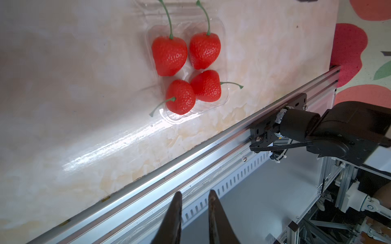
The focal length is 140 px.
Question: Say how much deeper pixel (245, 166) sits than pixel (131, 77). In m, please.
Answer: 0.145

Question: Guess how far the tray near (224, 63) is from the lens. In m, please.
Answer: 0.213

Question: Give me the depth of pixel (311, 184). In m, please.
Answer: 0.556

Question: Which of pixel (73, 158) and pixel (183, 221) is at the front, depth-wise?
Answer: pixel (73, 158)

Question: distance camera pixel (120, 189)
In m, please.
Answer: 0.180

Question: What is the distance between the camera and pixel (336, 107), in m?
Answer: 0.234

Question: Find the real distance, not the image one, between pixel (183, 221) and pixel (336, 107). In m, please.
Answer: 0.329

